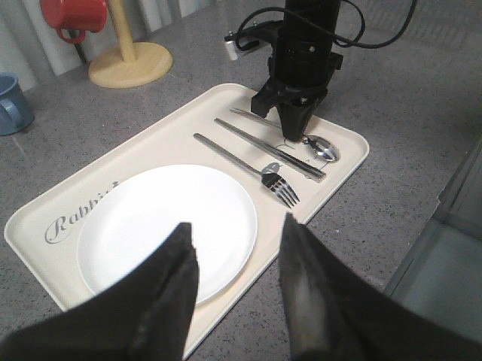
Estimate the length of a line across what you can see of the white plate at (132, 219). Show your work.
Physical size: about 18.0 cm
Edge pixels: (84, 223), (254, 239)
Apparent size = sqrt((254 - 84)^2 + (239 - 223)^2) = 171 px
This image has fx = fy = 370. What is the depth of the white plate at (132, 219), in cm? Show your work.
Distance = focal length * physical size / apparent size = 370 * 18.0 / 171 = 38.9 cm
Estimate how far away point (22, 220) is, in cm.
42.2
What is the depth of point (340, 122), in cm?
52.1
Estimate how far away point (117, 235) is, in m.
0.397
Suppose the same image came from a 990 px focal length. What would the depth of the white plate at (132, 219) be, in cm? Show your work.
Distance = focal length * physical size / apparent size = 990 * 18.0 / 171 = 104.2 cm
